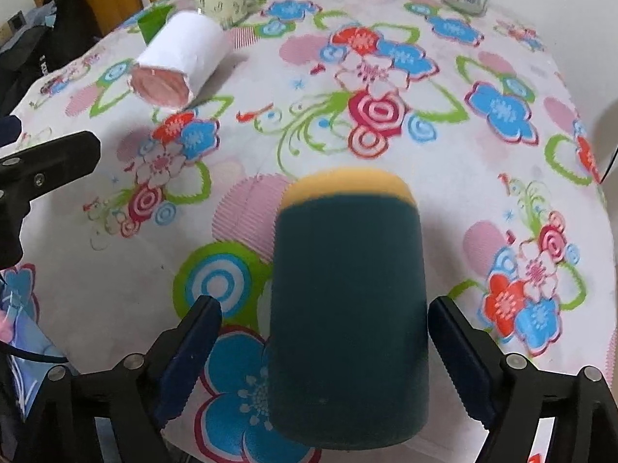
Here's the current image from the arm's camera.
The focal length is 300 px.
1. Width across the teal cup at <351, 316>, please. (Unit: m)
I'd estimate 0.060 m.
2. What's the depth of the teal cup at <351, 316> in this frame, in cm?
About 9.3 cm from the camera.
